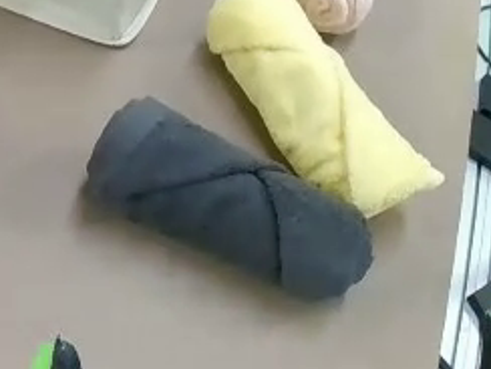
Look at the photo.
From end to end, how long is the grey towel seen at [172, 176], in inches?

8.1 inches.

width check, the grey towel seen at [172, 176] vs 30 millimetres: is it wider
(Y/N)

Y

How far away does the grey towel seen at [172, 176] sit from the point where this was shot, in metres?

Around 0.483 metres.

